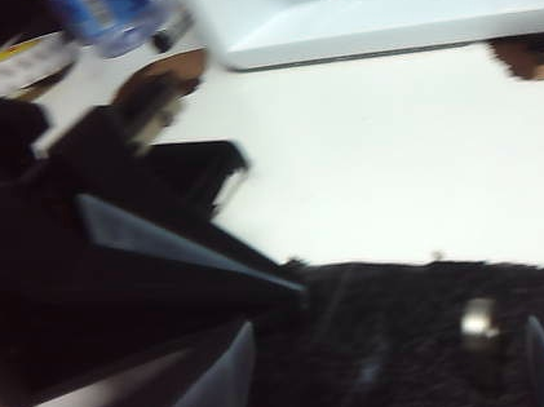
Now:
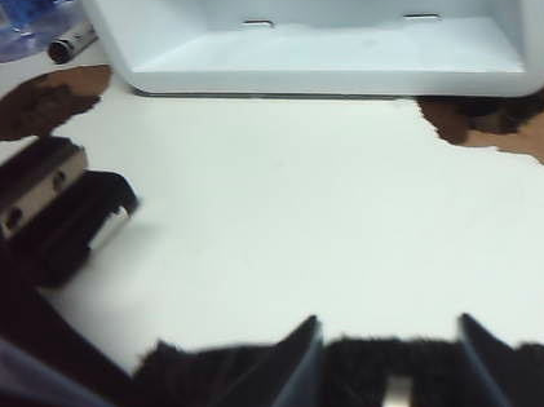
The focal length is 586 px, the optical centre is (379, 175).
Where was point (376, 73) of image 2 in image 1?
[447, 22]
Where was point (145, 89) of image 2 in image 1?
[240, 66]
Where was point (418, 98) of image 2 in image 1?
[488, 42]
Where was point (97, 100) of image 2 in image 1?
[199, 81]
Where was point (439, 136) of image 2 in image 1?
[511, 74]
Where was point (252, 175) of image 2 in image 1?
[344, 129]
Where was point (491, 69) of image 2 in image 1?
out of view
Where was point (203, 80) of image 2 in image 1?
[290, 51]
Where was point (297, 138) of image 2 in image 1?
[380, 92]
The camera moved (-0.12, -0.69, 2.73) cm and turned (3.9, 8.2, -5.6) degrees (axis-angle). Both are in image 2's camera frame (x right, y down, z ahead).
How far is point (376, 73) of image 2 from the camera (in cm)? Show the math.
Match in image 1: (447, 22)
Lens distortion: small
Without the rotation = (447, 22) rotated by (-3.9, -8.2, 5.6) degrees = (375, 68)
Shift in y = 68 - 73 = -5 px, too small to triangulate
Depth ≈ 28.6 cm
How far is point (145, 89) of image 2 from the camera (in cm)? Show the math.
Match in image 1: (240, 66)
Lens distortion: small
Without the rotation = (240, 66) rotated by (-3.9, -8.2, 5.6) degrees = (160, 85)
Shift in x = 160 - 145 = 15 px
Pixels from centre = 160 - 379 = -219 px
Depth = (focal length · move right - pixels from centre · move ahead) / shift = (586 · (-0.12) - (-219) · 2.73) / 15 = (-70.32 - (-597.87)) / 15 = 527.55 / 15 = 35.2 cm
